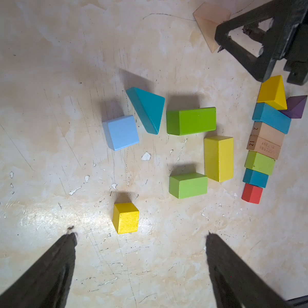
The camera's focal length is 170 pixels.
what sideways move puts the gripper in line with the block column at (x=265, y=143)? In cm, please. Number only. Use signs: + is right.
22.9
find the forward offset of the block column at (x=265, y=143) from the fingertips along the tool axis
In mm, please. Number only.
215
